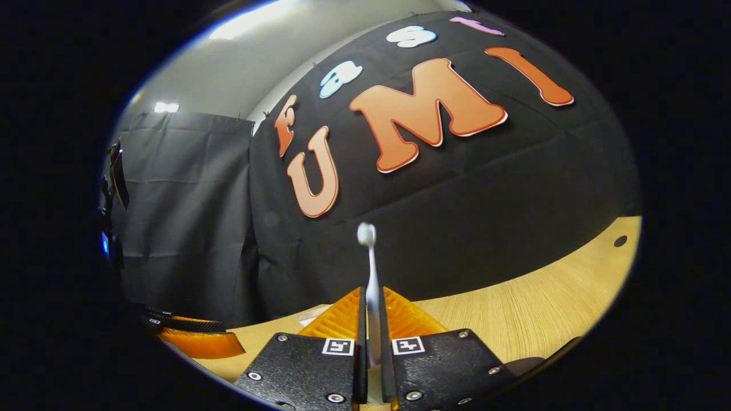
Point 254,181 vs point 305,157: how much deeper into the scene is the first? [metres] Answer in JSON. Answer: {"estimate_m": 0.197}
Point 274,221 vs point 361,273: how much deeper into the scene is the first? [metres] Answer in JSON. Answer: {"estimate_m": 0.260}
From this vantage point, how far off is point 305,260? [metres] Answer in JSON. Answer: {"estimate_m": 0.682}
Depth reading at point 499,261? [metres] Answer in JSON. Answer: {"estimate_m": 0.308}
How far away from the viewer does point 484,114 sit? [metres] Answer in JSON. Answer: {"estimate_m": 0.290}
